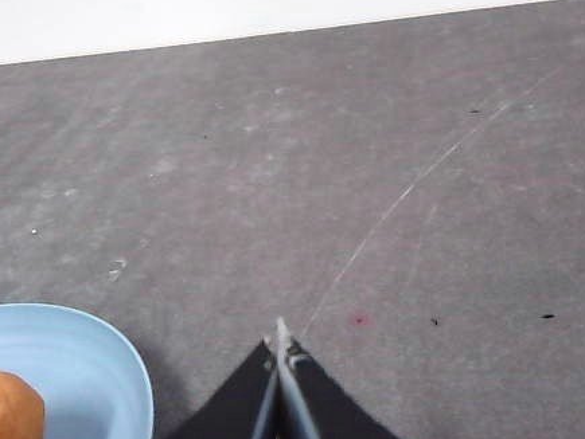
In terms of distance to the camera, between the spot at pixel (441,431) and the spot at pixel (7,316) the larger belongs to the spot at pixel (7,316).
The spot at pixel (170,83) appears at a camera distance of 651 millimetres.
The spot at pixel (105,254) lies at roughly 392 millimetres from the camera.
The estimated depth of the spot at pixel (572,46) from the camera is 586 millimetres.
The depth of the spot at pixel (167,321) is 330 millimetres.
In the real scene, the spot at pixel (397,269) and the spot at pixel (572,46) are separated by 372 millimetres, point to point.
